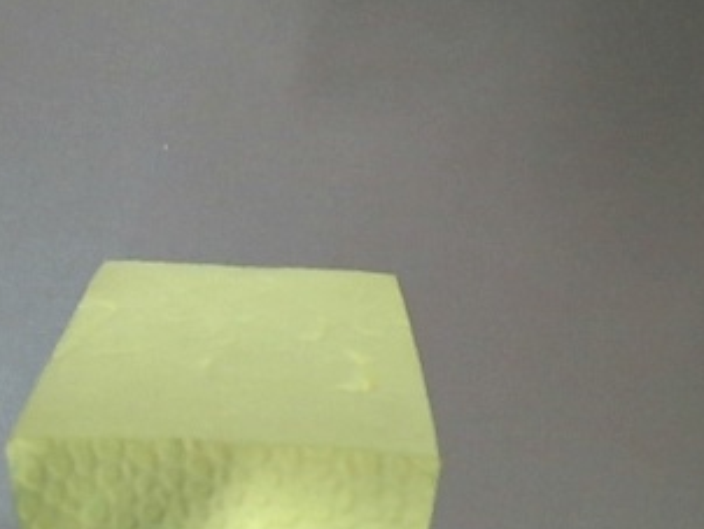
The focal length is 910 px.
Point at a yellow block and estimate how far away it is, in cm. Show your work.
Position in the image: (224, 462)
Endpoints: (17, 504), (427, 522)
Size in pixels = √((427 − 17)² + (522 − 504)²) = 410 px
Real size ≈ 5.9 cm
Depth = focal length × real size / size in pixels = 910 × 5.9 / 410 = 13.1 cm
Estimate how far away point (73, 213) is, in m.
0.393
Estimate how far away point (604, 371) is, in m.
0.425
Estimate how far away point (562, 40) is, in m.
0.375
